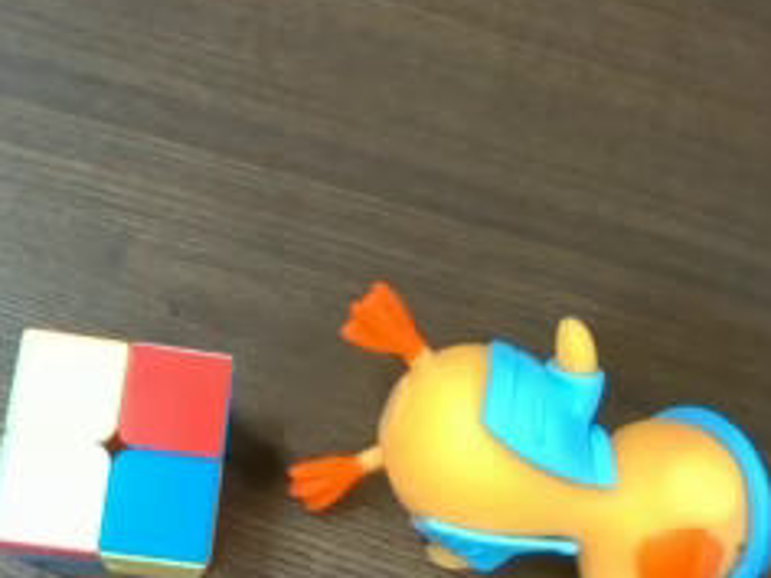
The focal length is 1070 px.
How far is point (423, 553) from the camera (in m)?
0.293
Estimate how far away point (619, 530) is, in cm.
25.7
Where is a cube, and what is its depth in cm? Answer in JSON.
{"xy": [164, 484], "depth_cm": 23.8}
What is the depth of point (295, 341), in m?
0.304
